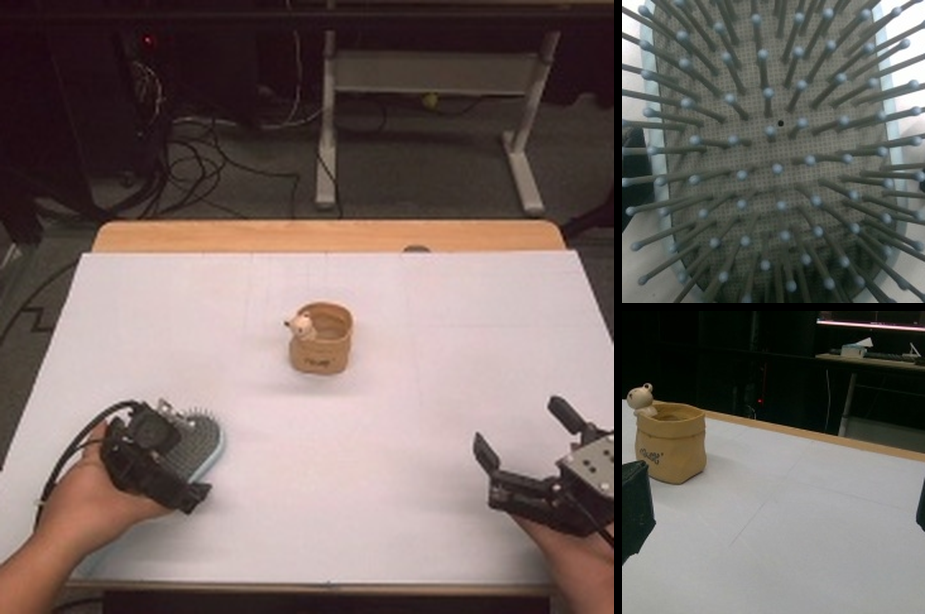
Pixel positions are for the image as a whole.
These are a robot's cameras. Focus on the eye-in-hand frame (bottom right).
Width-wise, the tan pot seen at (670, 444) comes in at 0.079 metres.
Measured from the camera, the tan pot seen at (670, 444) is 0.297 metres away.
